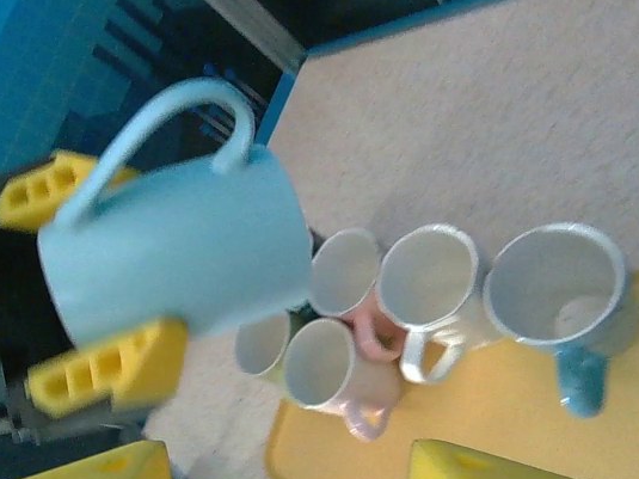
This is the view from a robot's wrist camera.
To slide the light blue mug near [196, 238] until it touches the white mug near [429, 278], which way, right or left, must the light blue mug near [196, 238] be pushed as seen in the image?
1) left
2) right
2
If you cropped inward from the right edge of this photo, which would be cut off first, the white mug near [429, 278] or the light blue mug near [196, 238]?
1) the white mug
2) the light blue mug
1
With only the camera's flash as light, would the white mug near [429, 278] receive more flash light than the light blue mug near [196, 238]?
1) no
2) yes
1
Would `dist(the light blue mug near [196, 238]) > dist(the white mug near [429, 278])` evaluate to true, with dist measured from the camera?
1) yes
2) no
2
